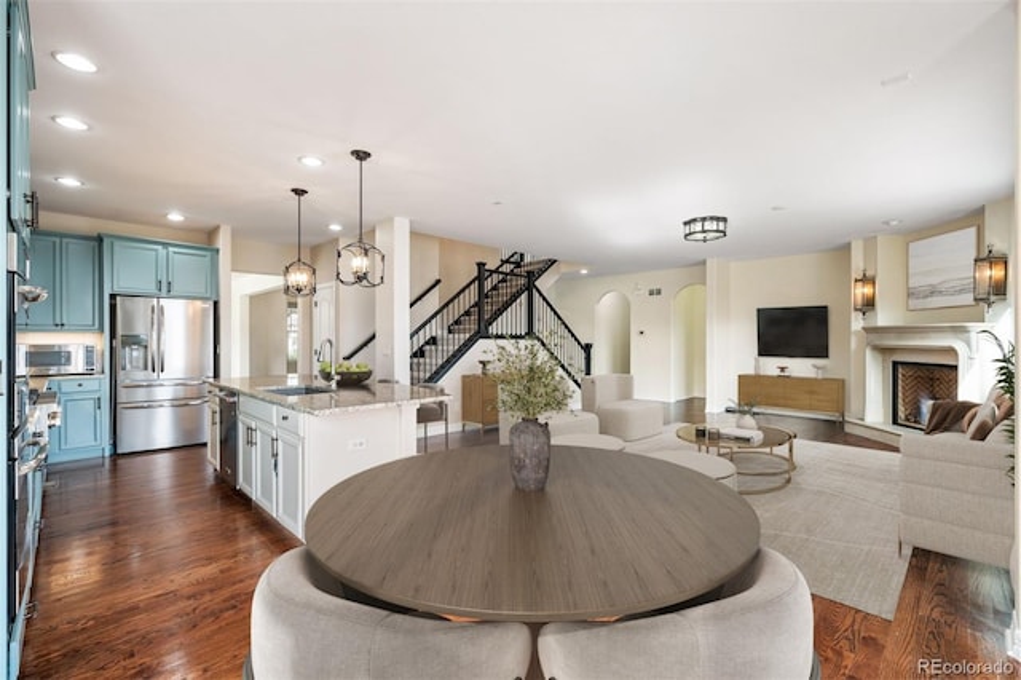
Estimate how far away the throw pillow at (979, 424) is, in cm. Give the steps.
Edge pixels: (993, 403), (973, 440)
True size: about 24.6 cm
Apparent size = sqrt((993 - 973)^2 + (440 - 403)^2) = 42 px
Focal length: about 480 px
Distance = focal length * true size / apparent size = 480 * 24.6 / 42 = 281.1 cm
